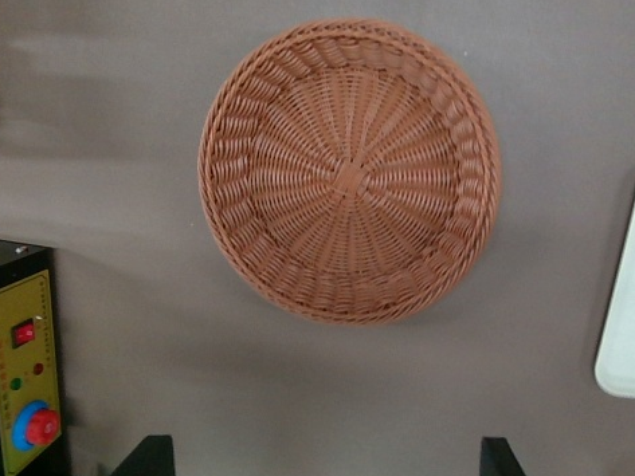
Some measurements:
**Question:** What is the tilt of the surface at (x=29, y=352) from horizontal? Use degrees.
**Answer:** 88

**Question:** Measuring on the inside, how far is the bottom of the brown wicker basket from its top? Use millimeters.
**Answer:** 44

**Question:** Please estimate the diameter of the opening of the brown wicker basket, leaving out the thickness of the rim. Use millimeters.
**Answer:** 274

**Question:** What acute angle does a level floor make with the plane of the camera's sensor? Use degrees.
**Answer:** 18

